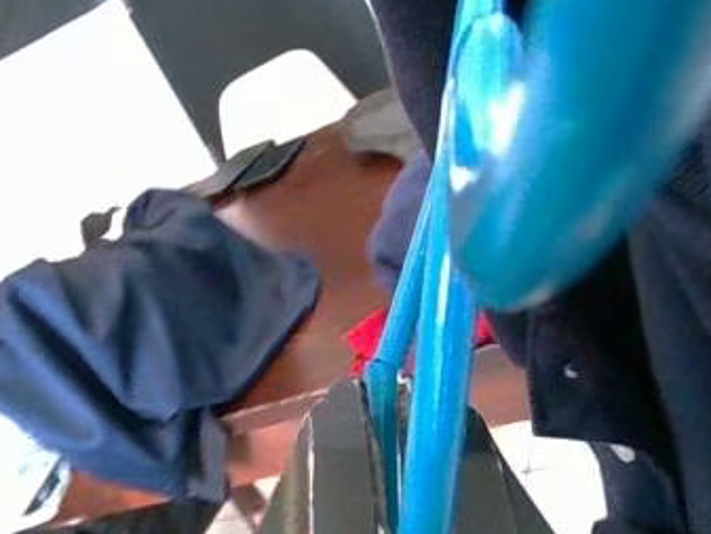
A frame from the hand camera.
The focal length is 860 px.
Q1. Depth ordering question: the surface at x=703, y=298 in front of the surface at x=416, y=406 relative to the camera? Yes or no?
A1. No

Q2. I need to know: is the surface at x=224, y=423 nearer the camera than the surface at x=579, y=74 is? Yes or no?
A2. No

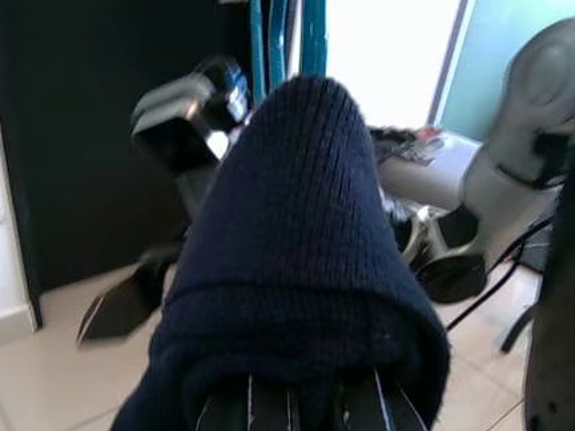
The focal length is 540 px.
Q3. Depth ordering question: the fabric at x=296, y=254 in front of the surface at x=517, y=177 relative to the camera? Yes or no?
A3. Yes

